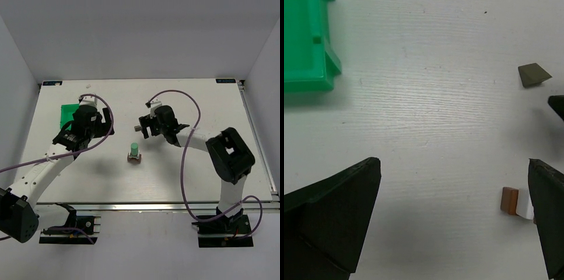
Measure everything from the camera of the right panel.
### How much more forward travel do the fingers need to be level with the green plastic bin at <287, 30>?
approx. 0.201m

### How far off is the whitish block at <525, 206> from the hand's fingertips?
approx. 0.172m

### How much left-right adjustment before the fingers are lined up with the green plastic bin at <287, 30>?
left: 0.197m

